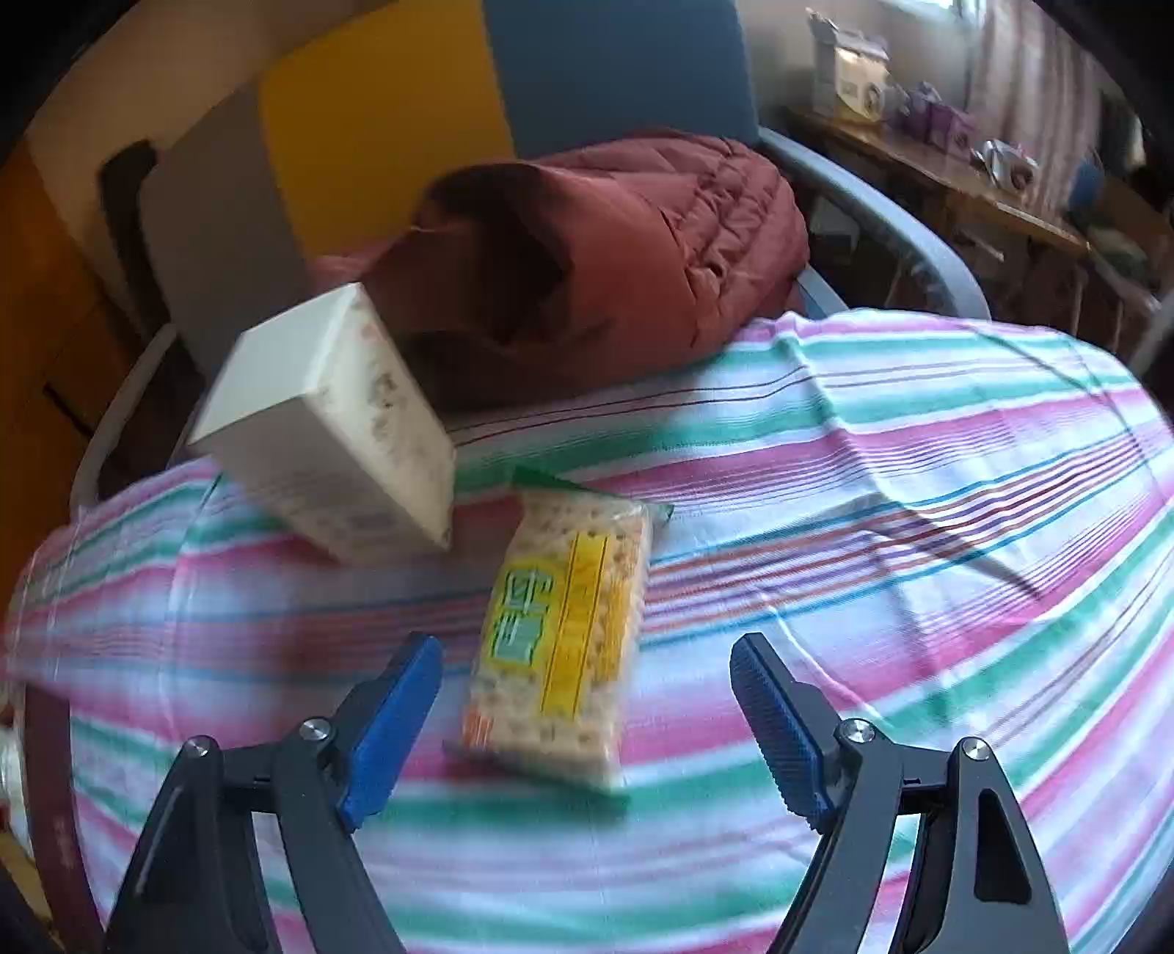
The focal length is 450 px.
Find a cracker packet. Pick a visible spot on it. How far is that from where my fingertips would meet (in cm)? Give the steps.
Where the fingertips would meet: pixel (587, 638), depth ≈ 12.9 cm
Cracker packet: pixel (560, 630), depth ≈ 13.4 cm
Ahead = object depth - fingertip depth = 13.4 - 12.9 = 0.5 cm
Right of the fingertips ≈ -0.8 cm
Down from the fingertips ≈ -0.1 cm
Distance = sqrt(ahead^2 + right^2 + down^2) = sqrt(0.5^2 + (-0.8)^2 + (-0.1)^2) = 0.9 cm
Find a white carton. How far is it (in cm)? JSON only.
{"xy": [315, 415], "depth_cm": 9.7}
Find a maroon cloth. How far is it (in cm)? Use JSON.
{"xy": [569, 273], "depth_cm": 11.7}
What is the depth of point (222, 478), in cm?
22.2
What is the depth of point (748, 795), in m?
0.116
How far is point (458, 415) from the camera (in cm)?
20.5
